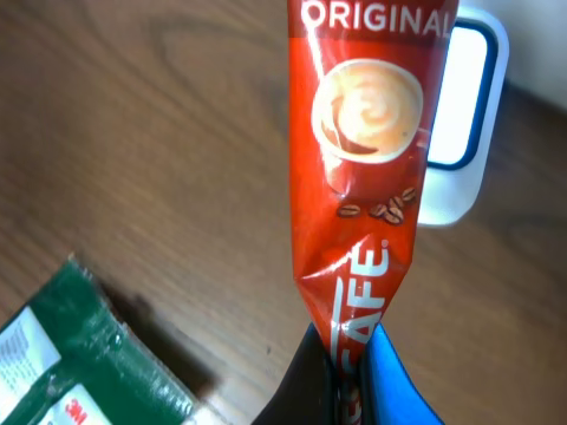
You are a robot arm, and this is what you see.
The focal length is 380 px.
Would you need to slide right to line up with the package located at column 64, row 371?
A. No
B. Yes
A
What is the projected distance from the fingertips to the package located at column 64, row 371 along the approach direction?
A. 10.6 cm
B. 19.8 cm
A
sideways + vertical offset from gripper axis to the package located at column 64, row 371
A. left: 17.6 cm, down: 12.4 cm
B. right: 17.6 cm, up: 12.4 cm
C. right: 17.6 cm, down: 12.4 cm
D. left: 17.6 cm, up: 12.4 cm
A
